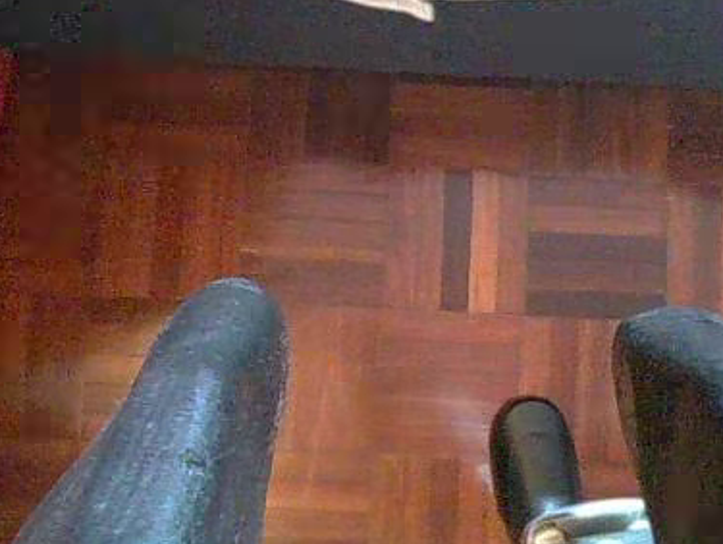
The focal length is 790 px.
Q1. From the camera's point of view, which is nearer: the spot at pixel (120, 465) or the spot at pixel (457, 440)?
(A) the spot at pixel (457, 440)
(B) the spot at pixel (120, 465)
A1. B

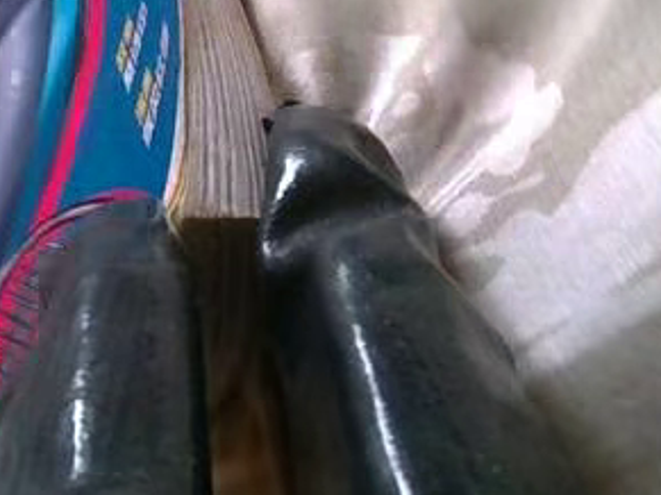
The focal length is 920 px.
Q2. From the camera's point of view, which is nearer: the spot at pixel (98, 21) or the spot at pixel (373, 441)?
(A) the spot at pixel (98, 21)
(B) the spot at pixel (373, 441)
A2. B

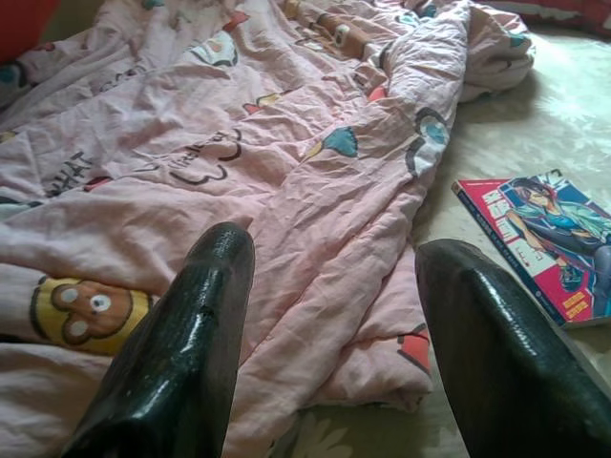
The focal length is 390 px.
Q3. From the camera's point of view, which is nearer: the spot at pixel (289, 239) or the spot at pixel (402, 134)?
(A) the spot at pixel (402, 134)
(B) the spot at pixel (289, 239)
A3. B

